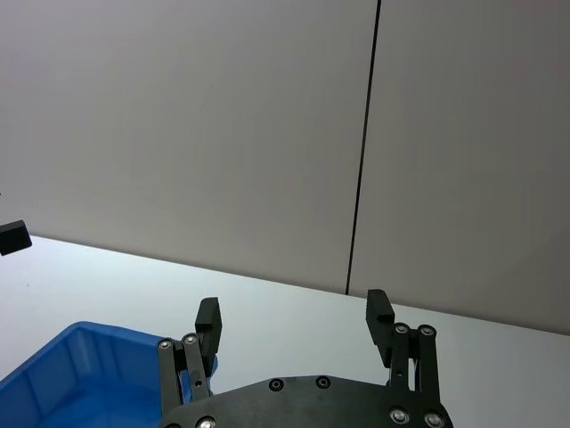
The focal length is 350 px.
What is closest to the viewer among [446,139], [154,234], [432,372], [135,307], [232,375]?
[432,372]

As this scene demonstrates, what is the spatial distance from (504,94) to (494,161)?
8.2 centimetres

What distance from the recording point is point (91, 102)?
597 millimetres

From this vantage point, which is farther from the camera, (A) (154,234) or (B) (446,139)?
(A) (154,234)

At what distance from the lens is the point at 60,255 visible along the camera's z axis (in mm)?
662

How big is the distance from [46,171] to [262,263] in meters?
0.468

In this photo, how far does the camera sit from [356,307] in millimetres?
549

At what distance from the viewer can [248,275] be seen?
632mm

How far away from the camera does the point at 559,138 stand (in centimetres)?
41.5

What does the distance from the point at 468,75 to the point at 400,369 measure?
16.27 inches

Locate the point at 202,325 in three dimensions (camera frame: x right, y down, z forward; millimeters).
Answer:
(-34, 48, 149)

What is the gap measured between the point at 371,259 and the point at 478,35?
32.7cm

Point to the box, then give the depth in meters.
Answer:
(63, 374), 0.379 meters

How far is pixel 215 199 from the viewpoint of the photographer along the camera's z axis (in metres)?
0.596

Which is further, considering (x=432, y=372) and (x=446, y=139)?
(x=446, y=139)

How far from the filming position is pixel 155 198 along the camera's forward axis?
63.3 centimetres

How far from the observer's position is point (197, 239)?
2.095 ft

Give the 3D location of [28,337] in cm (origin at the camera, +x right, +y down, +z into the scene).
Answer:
(-34.7, 16.8, 47.4)
